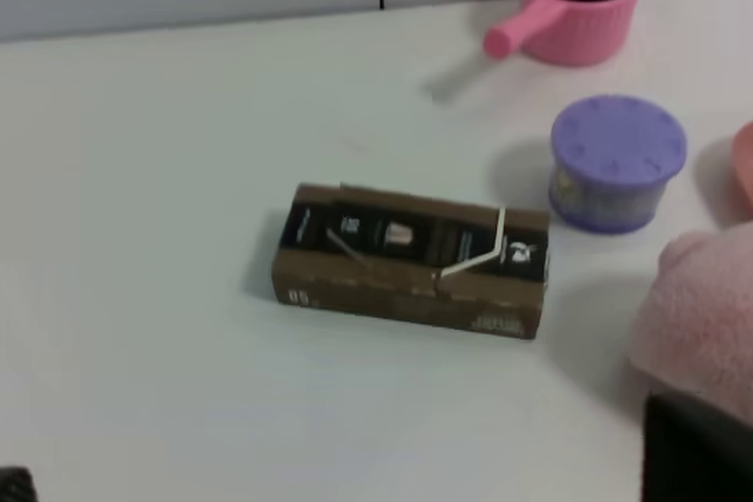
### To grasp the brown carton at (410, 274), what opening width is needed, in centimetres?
7.7 cm

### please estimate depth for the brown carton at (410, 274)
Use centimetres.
47.3 cm

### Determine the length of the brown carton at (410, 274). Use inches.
6.1 in

